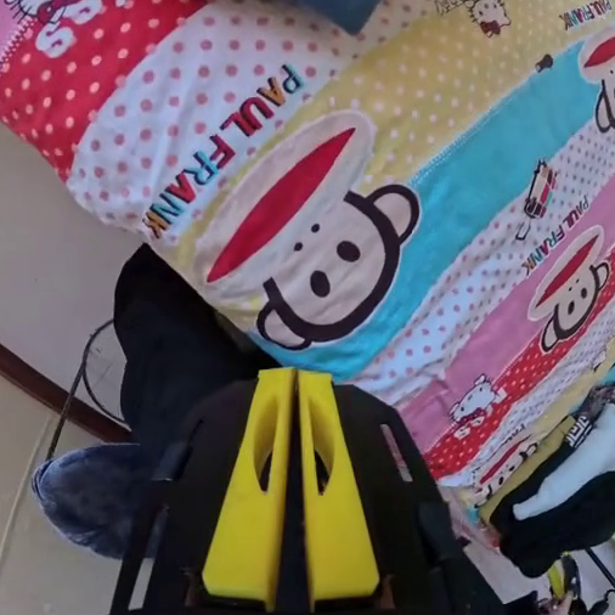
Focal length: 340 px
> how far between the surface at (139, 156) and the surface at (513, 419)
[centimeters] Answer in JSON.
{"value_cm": 55.6}
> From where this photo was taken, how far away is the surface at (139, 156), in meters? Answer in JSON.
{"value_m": 0.201}
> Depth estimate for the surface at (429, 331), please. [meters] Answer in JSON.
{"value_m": 0.323}
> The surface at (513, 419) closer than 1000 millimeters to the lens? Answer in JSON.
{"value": true}
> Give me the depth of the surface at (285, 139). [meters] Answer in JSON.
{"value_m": 0.225}
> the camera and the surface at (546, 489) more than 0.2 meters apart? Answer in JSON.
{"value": true}
